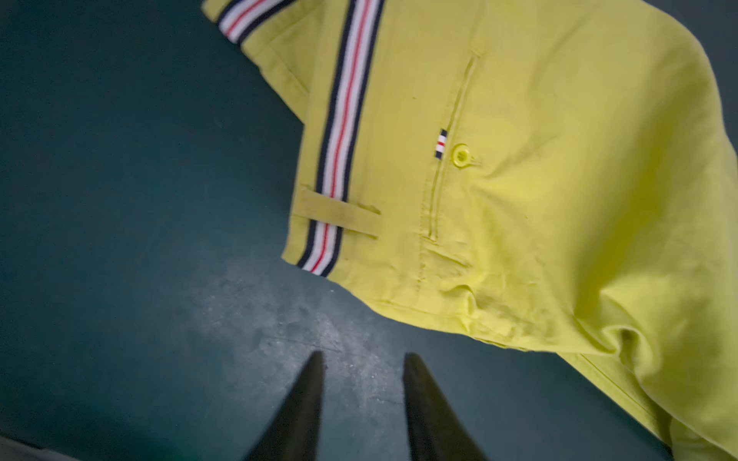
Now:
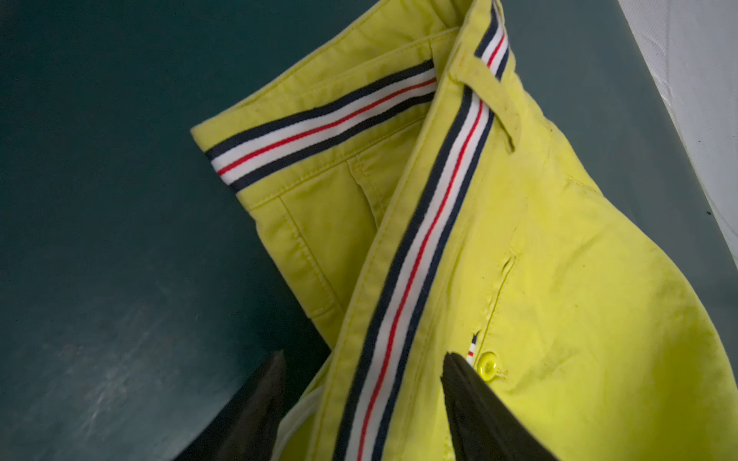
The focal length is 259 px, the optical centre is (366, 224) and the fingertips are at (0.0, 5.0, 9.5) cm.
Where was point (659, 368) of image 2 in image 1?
[645, 133]
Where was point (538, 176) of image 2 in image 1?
out of view
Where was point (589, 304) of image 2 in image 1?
[570, 93]
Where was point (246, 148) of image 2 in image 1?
[238, 10]
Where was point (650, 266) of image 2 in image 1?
[652, 39]
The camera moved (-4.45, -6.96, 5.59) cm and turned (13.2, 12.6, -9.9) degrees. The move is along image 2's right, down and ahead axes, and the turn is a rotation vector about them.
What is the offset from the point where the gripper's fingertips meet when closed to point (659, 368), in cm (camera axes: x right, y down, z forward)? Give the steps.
Match in image 1: (645, 133)
Lens distortion: small, but non-square pixels can throw off triangulation
Depth ≈ 19.0 cm
Right of the camera ≈ 21.7 cm
Down from the camera ≈ 9.9 cm
Offset = (right, down, depth) − fingertips = (21.7, 9.9, 19.0) − (0.0, 5.0, 9.5) = (21.7, 4.9, 9.5) cm
Is that point where the fingertips would close? no
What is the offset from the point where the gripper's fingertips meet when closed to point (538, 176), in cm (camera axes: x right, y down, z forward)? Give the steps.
Match in image 1: out of view, so can't triangulate
Depth ≈ 17.6 cm
Right of the camera ≈ 11.8 cm
Down from the camera ≈ -3.1 cm
Offset = (right, down, depth) − fingertips = (11.8, -3.1, 17.6) − (0.0, 5.0, 9.5) = (11.8, -8.1, 8.1) cm
Is that point where the fingertips would close? no
